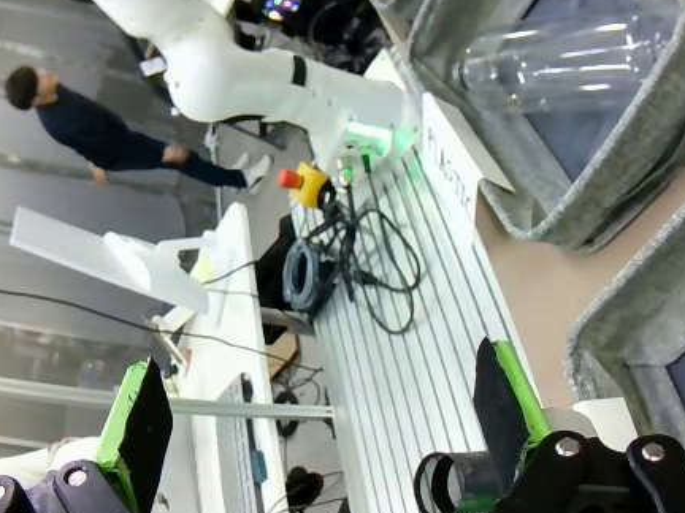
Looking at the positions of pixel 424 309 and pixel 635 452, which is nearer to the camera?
pixel 635 452

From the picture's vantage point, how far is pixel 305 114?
941 mm

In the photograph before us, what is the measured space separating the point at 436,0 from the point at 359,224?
0.52m

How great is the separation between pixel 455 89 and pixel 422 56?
4.9 centimetres

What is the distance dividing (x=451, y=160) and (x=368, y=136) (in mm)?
448

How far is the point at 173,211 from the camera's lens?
4073 mm

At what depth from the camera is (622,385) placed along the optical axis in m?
0.37

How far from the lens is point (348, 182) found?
1.02 m

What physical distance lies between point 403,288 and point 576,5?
51.1cm

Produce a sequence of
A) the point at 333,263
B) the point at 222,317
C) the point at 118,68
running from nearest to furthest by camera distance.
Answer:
1. the point at 333,263
2. the point at 222,317
3. the point at 118,68

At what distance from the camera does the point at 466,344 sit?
75.7cm

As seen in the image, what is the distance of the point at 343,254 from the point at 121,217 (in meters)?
3.19

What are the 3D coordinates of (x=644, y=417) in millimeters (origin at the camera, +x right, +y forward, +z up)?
(215, 362, -115)

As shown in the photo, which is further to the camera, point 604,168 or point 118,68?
point 118,68

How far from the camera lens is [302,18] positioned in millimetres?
2510

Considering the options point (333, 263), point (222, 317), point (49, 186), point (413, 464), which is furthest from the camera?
point (49, 186)

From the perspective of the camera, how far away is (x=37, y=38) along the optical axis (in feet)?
13.71

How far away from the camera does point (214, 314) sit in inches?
46.82

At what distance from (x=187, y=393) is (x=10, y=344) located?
2.37 metres

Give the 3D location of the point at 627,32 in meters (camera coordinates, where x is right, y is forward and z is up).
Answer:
(0.248, 0.432, 0.189)

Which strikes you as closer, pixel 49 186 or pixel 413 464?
pixel 413 464

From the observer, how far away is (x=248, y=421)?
3.341ft

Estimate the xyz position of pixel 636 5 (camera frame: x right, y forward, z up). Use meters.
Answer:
(0.260, 0.426, 0.213)
